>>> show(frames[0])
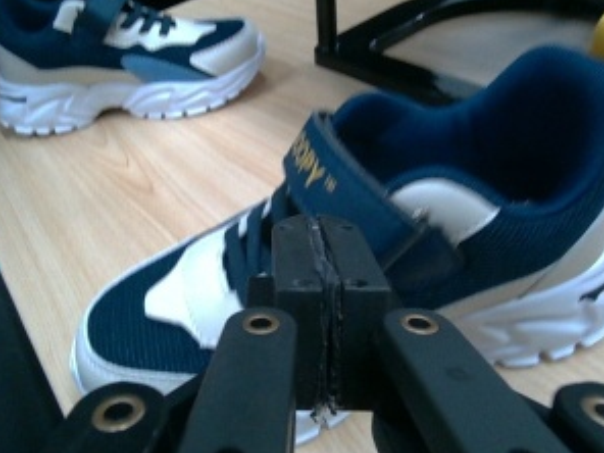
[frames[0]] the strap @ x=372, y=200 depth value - 11.7 centimetres
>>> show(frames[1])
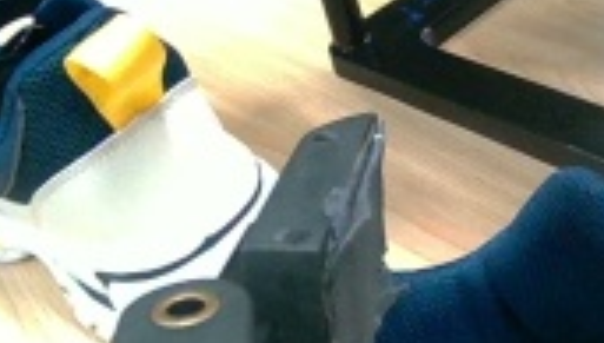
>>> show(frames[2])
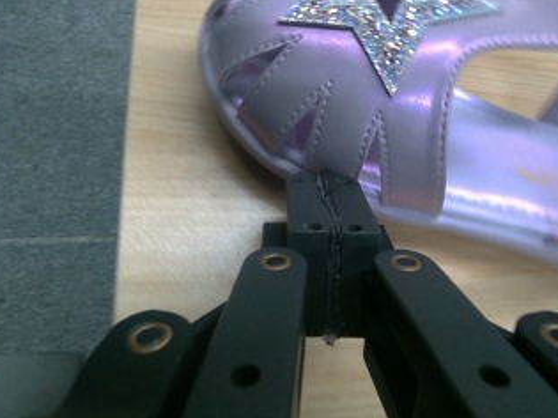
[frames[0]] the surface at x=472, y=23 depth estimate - 39.8 centimetres
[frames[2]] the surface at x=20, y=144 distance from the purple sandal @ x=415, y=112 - 80.2 centimetres
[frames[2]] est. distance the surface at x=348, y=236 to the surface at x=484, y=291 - 7.2 centimetres
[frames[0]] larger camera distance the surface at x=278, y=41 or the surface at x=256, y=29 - the surface at x=278, y=41
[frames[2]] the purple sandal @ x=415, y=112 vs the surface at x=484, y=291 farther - the surface at x=484, y=291
